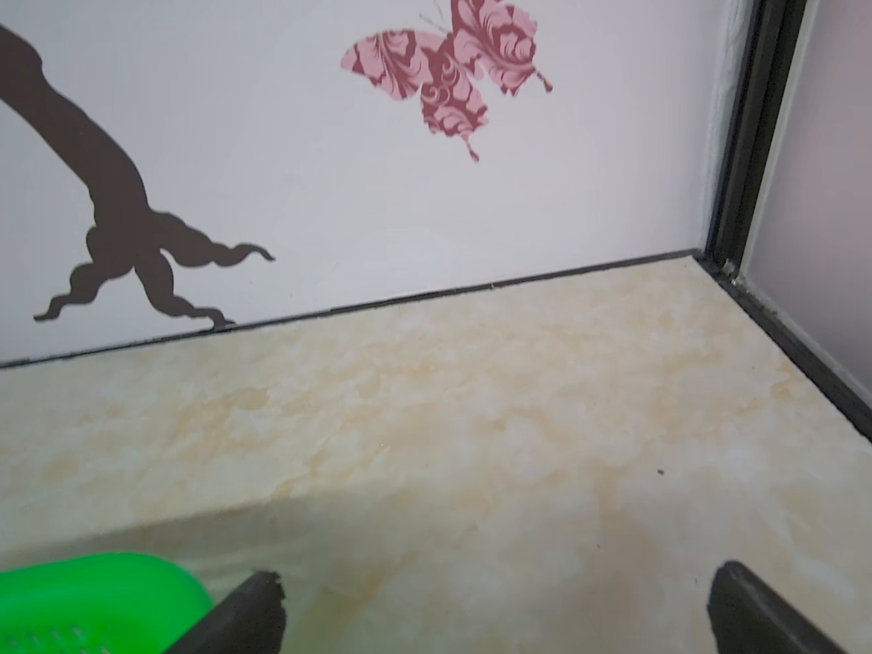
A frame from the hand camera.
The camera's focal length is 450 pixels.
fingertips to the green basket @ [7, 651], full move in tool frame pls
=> left 17.8 cm, down 8.5 cm and forward 3.8 cm
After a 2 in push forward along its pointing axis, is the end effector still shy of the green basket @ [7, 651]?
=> no
